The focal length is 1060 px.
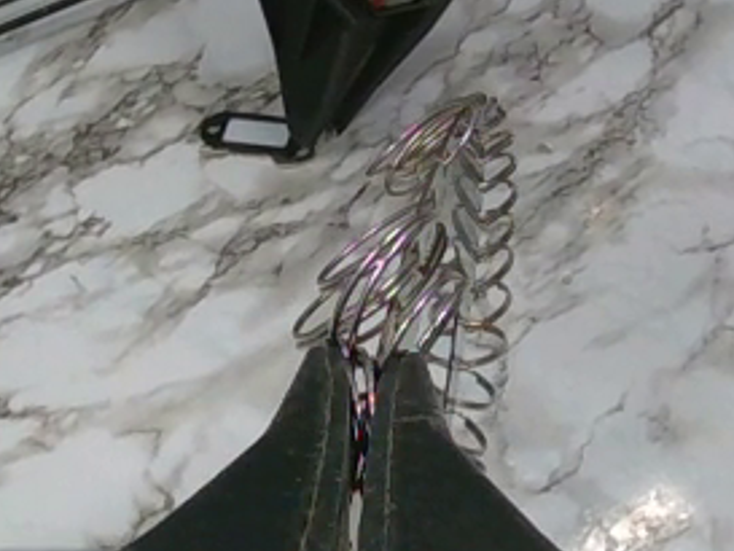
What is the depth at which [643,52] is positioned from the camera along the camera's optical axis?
50.3 cm

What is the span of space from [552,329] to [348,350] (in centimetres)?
29.4

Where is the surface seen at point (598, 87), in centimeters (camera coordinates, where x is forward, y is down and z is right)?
(49.1, -8.9, 10.9)

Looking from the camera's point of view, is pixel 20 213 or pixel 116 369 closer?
pixel 116 369

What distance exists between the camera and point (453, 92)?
19.48 inches

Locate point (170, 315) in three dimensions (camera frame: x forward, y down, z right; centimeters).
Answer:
(43.8, 1.6, -8.0)

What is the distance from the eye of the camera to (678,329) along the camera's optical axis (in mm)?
421

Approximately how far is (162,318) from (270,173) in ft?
0.28

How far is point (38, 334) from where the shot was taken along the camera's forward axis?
437 millimetres

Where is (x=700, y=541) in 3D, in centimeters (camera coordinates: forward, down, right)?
(37.5, 9.6, 12.0)

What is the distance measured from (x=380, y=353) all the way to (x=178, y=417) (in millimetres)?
283

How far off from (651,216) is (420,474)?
37.5 centimetres

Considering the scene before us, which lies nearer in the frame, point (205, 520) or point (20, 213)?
point (205, 520)

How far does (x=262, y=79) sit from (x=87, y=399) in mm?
176

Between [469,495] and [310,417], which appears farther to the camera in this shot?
[310,417]

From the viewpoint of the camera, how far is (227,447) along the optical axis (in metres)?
0.41

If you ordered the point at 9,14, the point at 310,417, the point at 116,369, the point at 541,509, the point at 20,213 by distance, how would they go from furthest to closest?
the point at 9,14
the point at 20,213
the point at 116,369
the point at 541,509
the point at 310,417

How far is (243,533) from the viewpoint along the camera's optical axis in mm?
85

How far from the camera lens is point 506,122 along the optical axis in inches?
18.99

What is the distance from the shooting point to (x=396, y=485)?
9.6 centimetres

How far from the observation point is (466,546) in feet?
0.27

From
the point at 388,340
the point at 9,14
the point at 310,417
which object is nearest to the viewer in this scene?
the point at 310,417

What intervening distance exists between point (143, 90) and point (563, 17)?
20.8 centimetres
